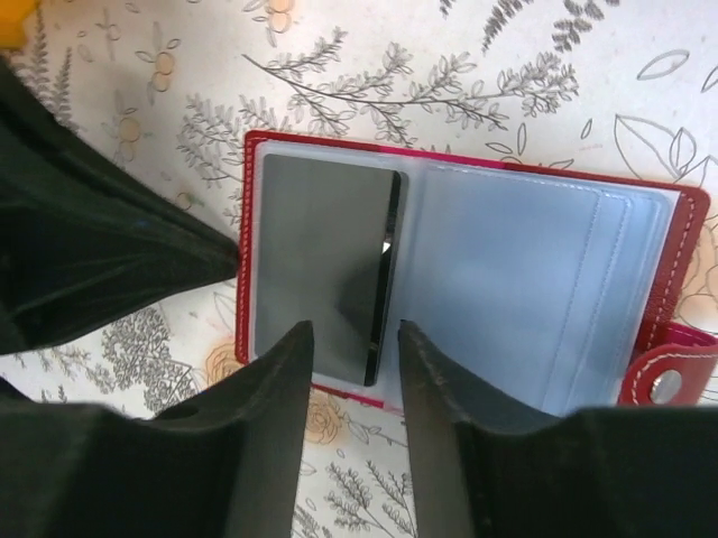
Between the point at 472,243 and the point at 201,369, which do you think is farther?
the point at 201,369

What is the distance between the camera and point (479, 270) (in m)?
0.153

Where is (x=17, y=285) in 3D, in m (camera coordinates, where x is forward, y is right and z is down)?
(0.137, -0.108, 0.004)

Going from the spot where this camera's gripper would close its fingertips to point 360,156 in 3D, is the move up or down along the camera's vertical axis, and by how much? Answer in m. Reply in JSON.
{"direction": "up", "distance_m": 0.061}

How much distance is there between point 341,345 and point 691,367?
117mm

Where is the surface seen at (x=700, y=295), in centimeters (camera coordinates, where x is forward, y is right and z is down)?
(13.3, 10.4, 0.7)

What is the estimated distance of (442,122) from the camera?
0.150m

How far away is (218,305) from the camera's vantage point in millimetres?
206

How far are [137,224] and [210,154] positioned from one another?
0.057 metres

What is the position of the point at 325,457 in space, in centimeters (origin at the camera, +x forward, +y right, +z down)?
(20.3, -1.6, 8.5)

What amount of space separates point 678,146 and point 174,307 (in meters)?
0.213

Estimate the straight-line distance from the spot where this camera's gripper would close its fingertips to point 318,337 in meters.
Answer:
0.032

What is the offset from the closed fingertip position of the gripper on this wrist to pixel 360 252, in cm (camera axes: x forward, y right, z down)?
(1.4, 0.2, -2.7)

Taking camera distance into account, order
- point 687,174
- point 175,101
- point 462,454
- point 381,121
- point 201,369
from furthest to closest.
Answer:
1. point 201,369
2. point 175,101
3. point 381,121
4. point 687,174
5. point 462,454

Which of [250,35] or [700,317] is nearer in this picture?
[700,317]

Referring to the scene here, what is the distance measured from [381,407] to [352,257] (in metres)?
0.066

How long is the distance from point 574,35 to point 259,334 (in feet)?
0.511

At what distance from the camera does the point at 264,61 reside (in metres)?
0.169

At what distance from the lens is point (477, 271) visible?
15.3 centimetres

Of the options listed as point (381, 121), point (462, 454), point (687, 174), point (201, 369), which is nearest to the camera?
point (462, 454)

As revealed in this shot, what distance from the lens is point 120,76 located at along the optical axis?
0.197m

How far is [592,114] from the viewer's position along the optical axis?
0.133m

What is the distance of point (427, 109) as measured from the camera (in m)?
0.151

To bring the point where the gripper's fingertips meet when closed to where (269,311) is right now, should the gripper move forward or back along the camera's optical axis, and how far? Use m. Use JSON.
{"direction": "forward", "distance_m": 0.034}

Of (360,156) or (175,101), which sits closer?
(360,156)

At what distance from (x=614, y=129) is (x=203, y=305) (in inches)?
7.09

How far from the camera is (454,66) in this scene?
5.69 inches
